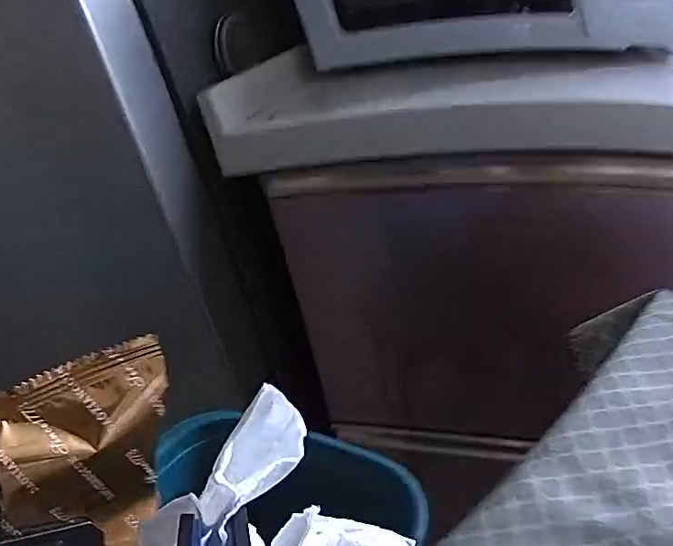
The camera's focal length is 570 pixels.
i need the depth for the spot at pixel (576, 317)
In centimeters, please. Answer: Estimated at 50.5 centimeters.
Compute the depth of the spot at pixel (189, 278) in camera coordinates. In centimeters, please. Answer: 51.1 centimeters.
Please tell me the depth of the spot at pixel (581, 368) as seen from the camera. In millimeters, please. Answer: I'd say 355 millimeters.
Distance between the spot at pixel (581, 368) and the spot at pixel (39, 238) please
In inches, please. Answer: Approximately 20.4 inches.
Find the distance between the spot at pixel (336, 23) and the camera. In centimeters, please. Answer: Close to 63.6 centimeters.
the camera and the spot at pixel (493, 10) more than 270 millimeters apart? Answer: Yes
